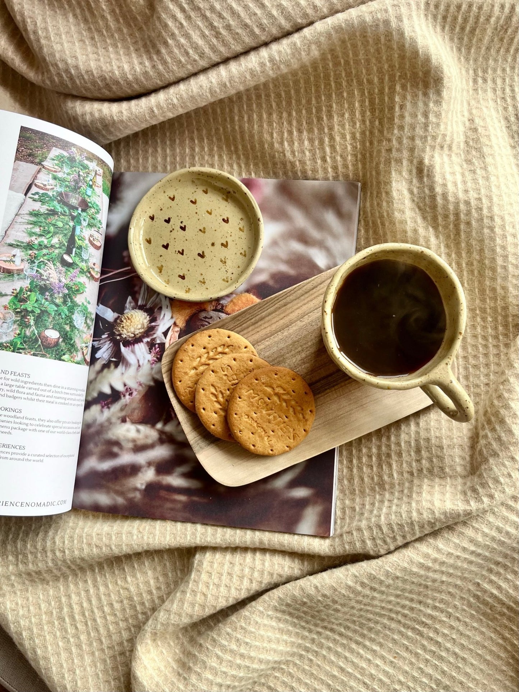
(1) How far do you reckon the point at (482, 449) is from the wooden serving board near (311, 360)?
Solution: Approx. 14.0 cm
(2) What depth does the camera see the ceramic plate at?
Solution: Approx. 58.6 cm
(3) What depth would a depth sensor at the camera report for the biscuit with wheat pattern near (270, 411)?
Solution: Approx. 55.6 cm
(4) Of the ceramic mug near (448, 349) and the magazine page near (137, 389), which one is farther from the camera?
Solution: The magazine page
